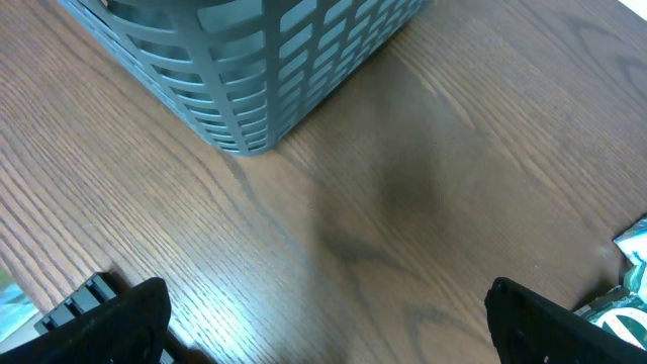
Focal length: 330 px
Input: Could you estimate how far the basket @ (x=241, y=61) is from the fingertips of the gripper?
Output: approx. 12.9 centimeters
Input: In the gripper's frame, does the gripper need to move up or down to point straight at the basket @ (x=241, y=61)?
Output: up
